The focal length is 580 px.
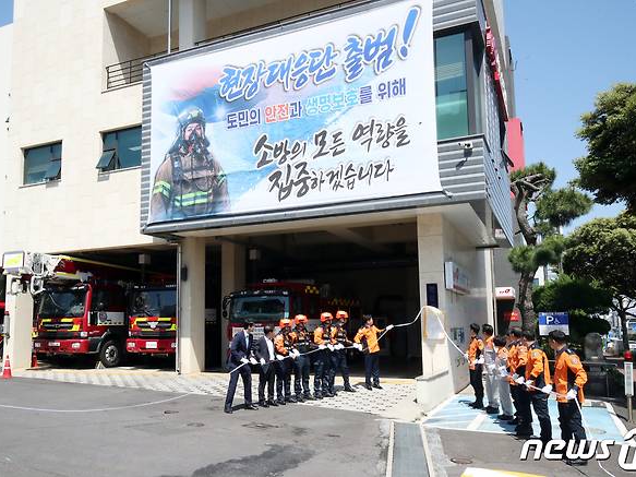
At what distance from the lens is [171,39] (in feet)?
76.3

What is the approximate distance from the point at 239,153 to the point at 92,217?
6.98m

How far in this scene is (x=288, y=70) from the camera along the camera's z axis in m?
16.4

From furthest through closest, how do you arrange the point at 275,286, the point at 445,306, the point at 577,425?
the point at 275,286 > the point at 445,306 > the point at 577,425

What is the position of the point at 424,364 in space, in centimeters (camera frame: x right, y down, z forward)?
(266, 312, 1458)

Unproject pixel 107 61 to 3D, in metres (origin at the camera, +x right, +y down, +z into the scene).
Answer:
(-7.76, -6.51, 21.44)

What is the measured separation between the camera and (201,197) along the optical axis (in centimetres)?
1741

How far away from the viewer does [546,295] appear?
100ft

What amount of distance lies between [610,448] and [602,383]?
574 cm

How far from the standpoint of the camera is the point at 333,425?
10488mm

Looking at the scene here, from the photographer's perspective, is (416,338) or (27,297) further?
(416,338)

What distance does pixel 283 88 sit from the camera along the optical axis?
16442mm

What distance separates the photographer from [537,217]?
98.6 feet

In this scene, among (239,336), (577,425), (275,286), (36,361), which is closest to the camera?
(577,425)

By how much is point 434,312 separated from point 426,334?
2.17 ft

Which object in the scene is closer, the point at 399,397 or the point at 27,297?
the point at 399,397

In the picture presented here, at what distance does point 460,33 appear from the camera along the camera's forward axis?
14725 millimetres

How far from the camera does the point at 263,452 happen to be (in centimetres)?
821

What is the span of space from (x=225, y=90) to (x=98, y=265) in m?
8.37

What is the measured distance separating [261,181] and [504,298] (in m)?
22.9

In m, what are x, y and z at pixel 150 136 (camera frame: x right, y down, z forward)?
(-5.40, -3.26, 18.70)

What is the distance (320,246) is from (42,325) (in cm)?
1164

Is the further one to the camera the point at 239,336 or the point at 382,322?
the point at 382,322
